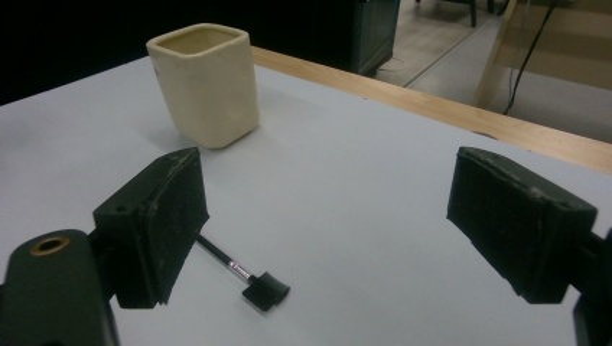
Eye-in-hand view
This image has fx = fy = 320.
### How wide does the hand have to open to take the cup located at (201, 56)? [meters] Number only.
0.097

